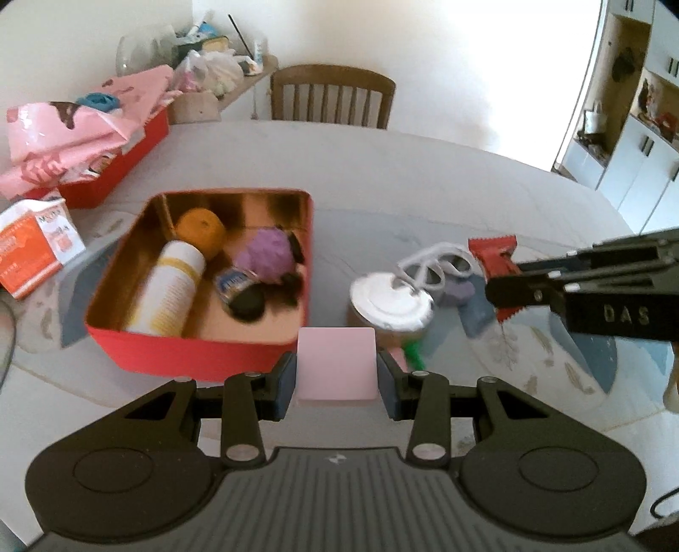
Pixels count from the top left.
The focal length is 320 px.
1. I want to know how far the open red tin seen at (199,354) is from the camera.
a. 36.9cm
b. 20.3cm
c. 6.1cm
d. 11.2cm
b. 20.3cm
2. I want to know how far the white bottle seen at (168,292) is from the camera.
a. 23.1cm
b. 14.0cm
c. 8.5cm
a. 23.1cm
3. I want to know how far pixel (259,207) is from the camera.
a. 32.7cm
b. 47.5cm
a. 32.7cm
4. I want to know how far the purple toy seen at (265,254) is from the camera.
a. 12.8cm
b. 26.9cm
b. 26.9cm
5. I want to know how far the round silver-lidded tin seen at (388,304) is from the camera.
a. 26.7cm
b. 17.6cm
a. 26.7cm
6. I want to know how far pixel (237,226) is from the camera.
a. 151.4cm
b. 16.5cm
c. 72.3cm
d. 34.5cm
d. 34.5cm
